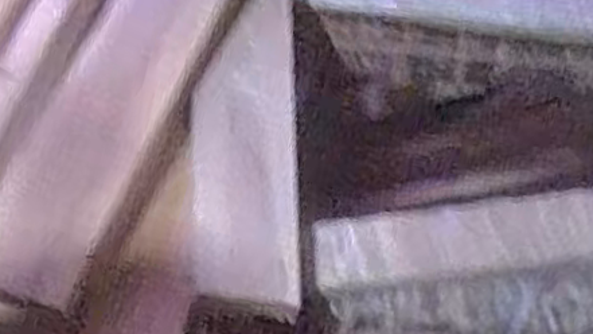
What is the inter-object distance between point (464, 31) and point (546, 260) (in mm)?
277

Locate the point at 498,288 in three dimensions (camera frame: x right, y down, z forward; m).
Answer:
(0.154, 0.092, 0.671)

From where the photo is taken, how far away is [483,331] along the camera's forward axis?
2.239 feet

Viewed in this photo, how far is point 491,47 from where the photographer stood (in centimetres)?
88.6

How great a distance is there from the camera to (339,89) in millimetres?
1084

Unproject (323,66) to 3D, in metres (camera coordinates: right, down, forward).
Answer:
(0.032, -0.111, 1.025)

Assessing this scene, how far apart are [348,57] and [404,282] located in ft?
1.160

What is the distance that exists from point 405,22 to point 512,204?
0.830ft

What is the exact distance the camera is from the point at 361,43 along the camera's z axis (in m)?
0.926

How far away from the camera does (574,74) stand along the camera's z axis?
3.080 feet

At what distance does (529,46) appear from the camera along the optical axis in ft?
2.952

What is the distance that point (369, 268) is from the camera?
2.234 feet

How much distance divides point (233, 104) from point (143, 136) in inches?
3.11

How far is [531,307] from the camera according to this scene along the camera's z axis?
67.0cm

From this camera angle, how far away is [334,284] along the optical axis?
0.670 m

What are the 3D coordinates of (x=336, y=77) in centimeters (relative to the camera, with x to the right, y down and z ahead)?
(4.7, -10.1, 103.9)
